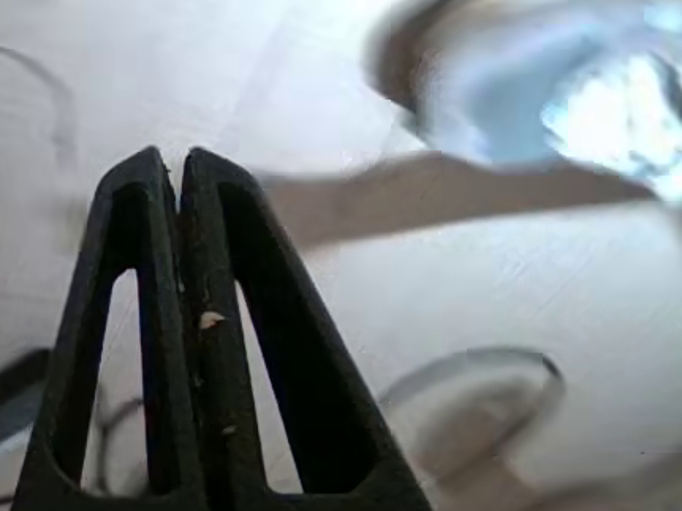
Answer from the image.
Query: What's the camera depth reading for the spot at column 34, row 242?
(a) 72.4 cm
(b) 46.8 cm
Result: (a)
Query: Depth check: is the spot at column 428, row 291 in front of the spot at column 448, row 147 from the camera's point of view?
(a) No
(b) Yes
Result: (a)
Query: From where this photo was taken, how far away is the spot at column 378, row 187?
(a) 38.6 cm
(b) 78.2 cm
Result: (b)
